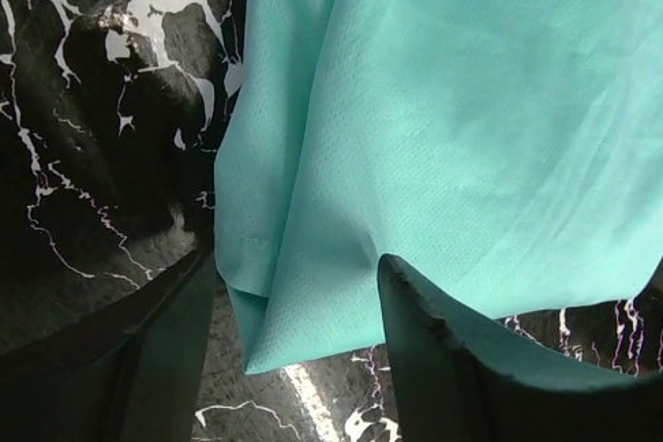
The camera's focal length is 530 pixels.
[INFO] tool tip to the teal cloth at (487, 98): 7.9 cm
